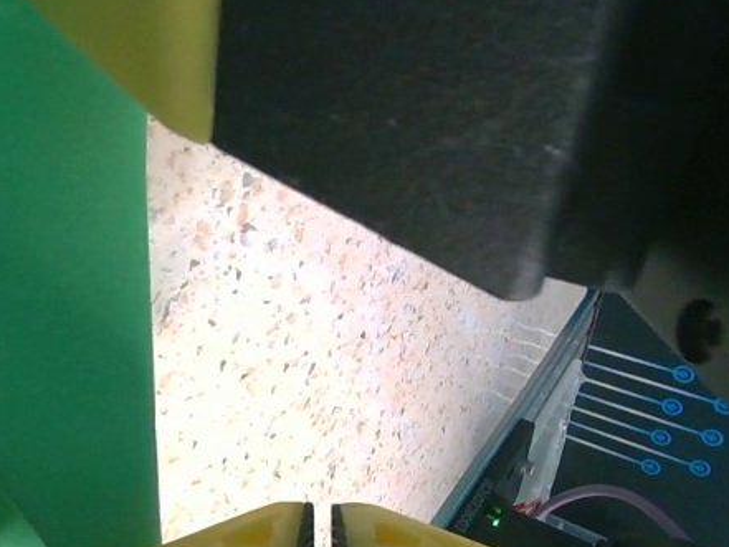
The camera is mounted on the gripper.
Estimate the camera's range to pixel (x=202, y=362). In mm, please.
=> 123 mm.
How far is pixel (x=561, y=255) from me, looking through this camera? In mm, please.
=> 66 mm.
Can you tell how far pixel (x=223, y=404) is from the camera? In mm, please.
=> 133 mm.
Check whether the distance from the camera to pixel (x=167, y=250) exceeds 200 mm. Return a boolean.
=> False
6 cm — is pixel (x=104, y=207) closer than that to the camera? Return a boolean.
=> False
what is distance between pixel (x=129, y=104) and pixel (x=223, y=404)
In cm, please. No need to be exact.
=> 7 cm.
